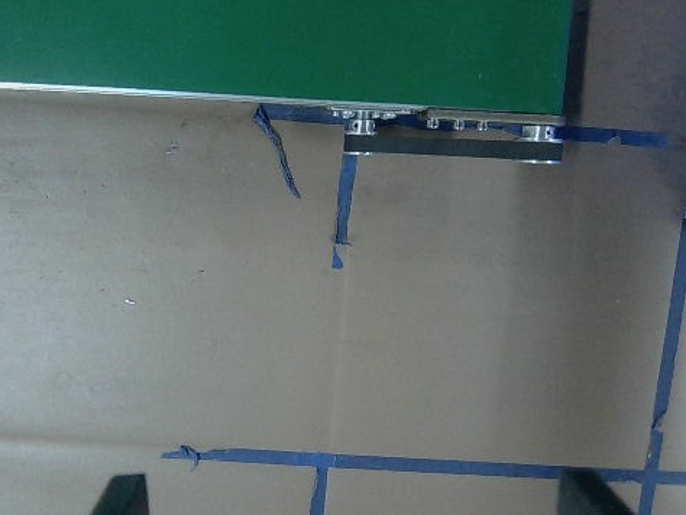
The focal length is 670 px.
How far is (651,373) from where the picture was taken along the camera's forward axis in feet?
1.613

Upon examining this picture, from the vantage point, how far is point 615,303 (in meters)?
0.482

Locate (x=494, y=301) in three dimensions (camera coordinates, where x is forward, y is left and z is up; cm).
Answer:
(47.3, -10.4, -3.0)

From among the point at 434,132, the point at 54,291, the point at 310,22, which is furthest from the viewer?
the point at 54,291

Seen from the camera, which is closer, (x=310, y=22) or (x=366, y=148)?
(x=310, y=22)

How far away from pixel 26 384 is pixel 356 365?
0.748 feet

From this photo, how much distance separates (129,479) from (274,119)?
0.332 m

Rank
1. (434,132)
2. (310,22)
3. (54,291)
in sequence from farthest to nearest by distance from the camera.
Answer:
(54,291), (434,132), (310,22)

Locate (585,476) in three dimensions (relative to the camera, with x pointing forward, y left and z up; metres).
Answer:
(0.141, -0.049, -0.045)

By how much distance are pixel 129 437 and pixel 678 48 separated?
1.498 feet

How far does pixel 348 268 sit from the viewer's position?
461 millimetres

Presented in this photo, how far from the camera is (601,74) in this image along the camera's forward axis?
45.7 cm

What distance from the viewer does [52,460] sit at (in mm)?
462

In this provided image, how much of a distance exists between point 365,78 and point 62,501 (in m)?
0.355

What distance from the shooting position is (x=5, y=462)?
45.9 cm

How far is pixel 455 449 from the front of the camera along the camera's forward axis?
1.595ft

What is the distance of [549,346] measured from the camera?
0.482 metres

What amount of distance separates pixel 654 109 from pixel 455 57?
0.170 meters

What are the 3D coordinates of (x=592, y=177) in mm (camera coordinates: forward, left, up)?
(467, -169, 55)

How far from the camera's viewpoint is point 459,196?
460 millimetres

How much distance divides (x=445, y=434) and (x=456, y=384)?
1.48 inches

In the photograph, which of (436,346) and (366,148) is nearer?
(366,148)
